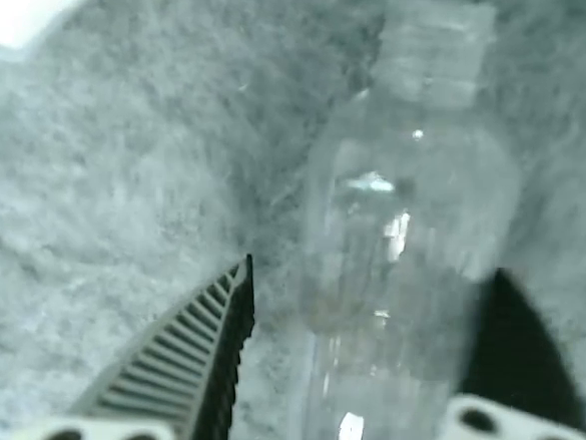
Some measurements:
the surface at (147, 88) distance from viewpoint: 4.2 inches
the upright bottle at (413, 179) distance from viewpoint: 4.6 inches
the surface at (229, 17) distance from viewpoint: 3.9 inches
